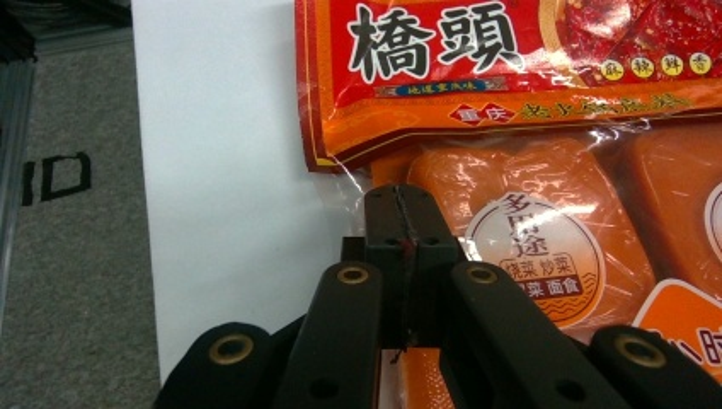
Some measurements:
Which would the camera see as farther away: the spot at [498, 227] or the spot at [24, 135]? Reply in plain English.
That's the spot at [24, 135].
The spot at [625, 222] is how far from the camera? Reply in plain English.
It's 0.093 metres away.
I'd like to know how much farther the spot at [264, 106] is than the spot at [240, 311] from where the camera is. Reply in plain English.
Looks like 0.031 metres.
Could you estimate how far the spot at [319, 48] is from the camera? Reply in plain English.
0.138 metres.
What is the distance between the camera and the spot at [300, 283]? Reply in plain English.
Close to 0.111 metres.
